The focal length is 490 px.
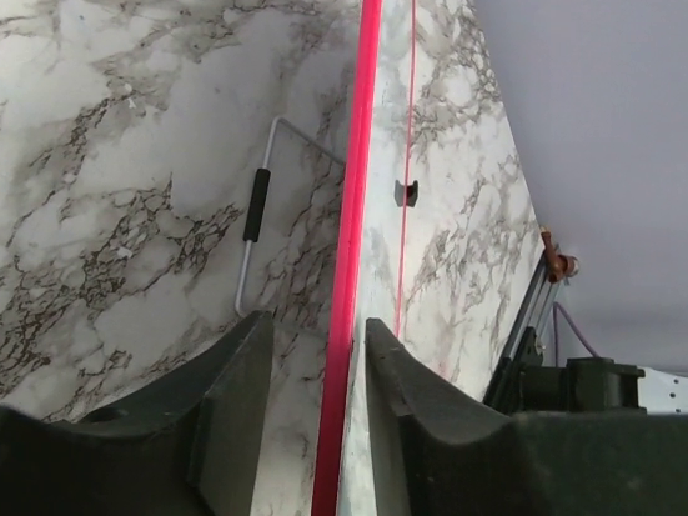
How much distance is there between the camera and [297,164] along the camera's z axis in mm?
385

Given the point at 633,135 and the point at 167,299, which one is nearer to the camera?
the point at 167,299

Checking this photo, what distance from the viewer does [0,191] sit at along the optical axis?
0.22 metres

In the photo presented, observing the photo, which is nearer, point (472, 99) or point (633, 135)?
point (472, 99)

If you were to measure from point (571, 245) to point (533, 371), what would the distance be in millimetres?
298

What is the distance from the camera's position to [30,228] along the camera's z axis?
9.16 inches

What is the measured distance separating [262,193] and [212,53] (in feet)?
0.33

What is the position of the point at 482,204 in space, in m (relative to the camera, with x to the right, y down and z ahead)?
(0.187, -0.072, 0.665)

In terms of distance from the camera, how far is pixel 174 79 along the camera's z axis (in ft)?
1.00

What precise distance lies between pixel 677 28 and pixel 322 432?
2.469ft

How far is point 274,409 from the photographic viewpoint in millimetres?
343

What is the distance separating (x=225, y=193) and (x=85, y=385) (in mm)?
146

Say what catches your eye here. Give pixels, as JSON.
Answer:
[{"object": "bent wire", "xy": [254, 213]}]

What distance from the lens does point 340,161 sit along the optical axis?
0.43 m

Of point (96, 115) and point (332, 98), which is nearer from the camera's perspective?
point (96, 115)

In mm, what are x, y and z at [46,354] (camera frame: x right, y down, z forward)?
(-145, 47, 233)

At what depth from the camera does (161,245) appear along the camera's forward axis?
0.942 ft

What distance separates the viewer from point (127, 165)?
0.903 feet
